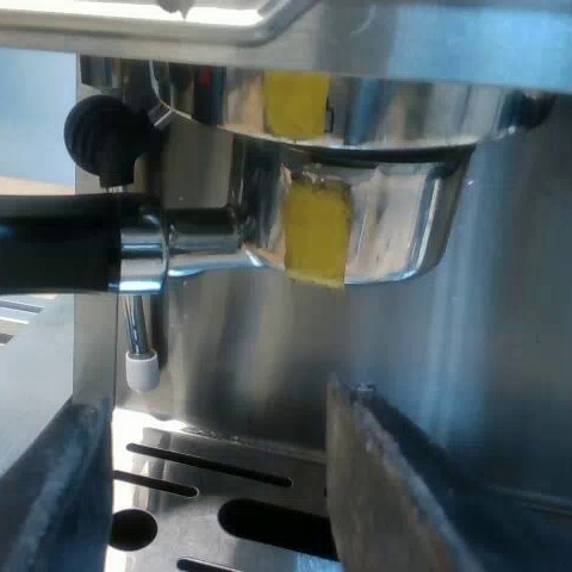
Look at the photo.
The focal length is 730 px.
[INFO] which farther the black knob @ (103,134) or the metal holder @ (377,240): the black knob
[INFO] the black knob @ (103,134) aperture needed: 2.9 cm
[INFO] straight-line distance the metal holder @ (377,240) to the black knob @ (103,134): 11.2 cm
